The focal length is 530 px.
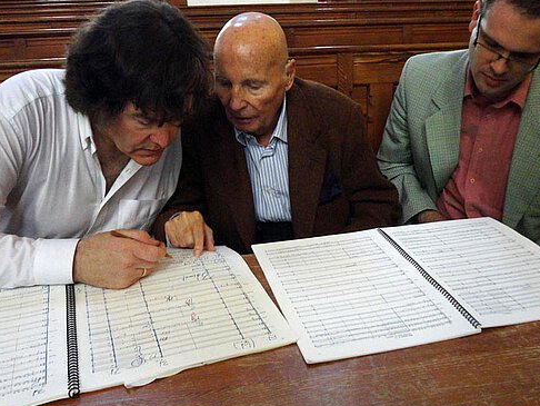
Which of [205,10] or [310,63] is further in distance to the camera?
[205,10]

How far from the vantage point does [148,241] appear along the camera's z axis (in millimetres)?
1185

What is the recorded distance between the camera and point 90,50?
3.90ft

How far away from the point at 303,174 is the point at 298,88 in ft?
0.96

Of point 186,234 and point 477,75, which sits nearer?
point 186,234

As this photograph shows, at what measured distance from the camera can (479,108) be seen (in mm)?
1825

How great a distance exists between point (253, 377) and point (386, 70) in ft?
6.05

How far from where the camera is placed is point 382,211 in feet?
5.71

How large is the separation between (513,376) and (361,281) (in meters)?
0.36

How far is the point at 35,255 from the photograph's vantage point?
1140mm

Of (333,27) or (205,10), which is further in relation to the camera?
(205,10)

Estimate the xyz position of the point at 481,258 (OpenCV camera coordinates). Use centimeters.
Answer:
(49, 13, 124)

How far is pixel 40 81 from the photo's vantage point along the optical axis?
1.39 meters

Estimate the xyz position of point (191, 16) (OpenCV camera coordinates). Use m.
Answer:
(-0.61, -1.45, 4.09)

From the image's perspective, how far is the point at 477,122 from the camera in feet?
5.98

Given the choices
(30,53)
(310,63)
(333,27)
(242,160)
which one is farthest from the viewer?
(333,27)

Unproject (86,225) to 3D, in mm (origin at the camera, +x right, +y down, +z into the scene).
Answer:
(-521, 63, 1514)

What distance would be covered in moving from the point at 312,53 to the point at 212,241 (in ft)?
4.34

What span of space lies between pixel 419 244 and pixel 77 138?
0.93m

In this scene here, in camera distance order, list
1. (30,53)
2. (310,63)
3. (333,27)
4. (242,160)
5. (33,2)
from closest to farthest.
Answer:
1. (242,160)
2. (310,63)
3. (30,53)
4. (333,27)
5. (33,2)

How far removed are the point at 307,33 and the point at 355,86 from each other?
1313 millimetres

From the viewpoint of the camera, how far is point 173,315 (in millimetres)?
1016

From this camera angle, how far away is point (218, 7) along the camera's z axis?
4495mm
